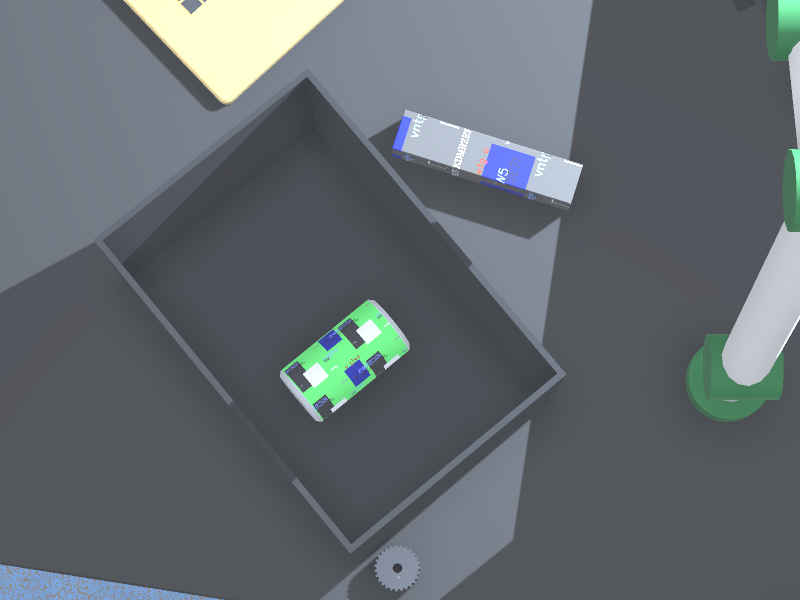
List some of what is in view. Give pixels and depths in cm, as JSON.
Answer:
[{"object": "gear", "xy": [402, 560], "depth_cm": 231.9}, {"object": "box", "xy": [486, 160], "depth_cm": 236.7}]

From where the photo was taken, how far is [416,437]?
7.734 ft

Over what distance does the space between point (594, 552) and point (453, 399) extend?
0.211 meters

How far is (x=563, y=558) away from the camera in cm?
234.1

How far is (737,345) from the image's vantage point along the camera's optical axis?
213.7 cm

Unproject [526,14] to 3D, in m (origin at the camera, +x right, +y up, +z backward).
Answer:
(0.133, 0.300, -2.429)

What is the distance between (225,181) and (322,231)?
12.8cm

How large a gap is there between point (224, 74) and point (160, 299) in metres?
0.244

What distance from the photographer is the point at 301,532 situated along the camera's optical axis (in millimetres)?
2346

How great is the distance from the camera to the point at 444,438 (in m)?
2.357

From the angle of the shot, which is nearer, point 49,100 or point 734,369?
point 734,369

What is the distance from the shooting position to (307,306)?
2.378 m

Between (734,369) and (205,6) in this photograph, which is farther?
(205,6)

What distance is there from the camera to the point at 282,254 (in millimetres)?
2387

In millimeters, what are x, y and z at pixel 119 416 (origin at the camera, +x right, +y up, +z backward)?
(-287, -119, -2364)

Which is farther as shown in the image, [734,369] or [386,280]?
[386,280]

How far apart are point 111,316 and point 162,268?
7.2cm

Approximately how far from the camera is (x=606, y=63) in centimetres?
242.1
